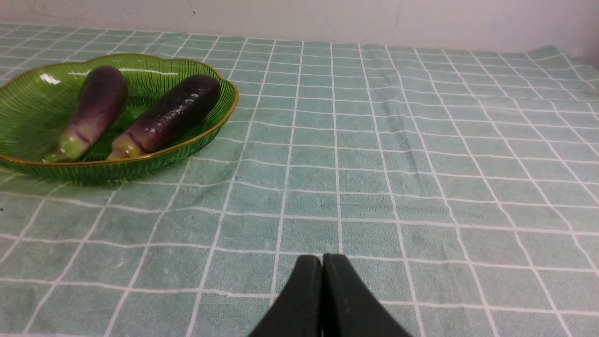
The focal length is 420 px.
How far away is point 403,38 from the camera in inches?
29.20

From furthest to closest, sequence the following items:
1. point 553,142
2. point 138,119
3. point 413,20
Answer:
point 413,20 > point 553,142 > point 138,119

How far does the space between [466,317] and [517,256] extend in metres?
0.082

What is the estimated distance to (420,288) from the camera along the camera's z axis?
0.297 m

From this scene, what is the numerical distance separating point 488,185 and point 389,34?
420mm

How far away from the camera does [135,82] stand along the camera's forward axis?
50.5cm

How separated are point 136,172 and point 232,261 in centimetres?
12.6

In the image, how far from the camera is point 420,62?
0.680 metres

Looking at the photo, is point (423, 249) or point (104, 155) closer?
point (423, 249)

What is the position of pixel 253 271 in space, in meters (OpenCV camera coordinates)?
(-0.039, 0.067, 0.300)

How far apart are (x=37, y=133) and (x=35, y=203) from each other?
0.122 meters

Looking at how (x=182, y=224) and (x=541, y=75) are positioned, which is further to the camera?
(x=541, y=75)

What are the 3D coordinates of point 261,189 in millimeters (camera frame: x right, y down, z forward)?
(-42, 12, 380)

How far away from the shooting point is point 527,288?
0.991 feet

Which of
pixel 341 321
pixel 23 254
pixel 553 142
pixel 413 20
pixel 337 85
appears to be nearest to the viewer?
pixel 341 321

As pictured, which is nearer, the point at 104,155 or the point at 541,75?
the point at 104,155

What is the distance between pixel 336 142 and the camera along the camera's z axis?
456mm

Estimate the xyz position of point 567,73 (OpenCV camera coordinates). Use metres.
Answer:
(0.406, -0.160, 0.667)

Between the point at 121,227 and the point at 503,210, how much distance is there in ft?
1.041

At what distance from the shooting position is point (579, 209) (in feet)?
1.248

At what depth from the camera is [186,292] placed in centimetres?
28.1

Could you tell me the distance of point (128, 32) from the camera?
0.726 meters

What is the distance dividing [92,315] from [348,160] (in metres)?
0.260
